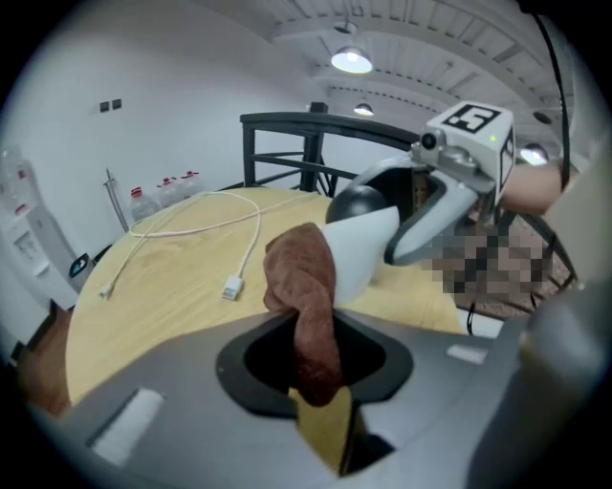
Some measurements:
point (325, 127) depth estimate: 493 millimeters.
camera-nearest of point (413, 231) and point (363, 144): Point (413, 231).
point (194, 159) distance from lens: 1304 millimeters.
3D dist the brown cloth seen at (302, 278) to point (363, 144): 5499 millimeters.
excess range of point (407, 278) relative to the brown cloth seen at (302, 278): 85 millimeters.
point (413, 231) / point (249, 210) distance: 283 millimeters.
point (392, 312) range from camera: 143 millimeters.
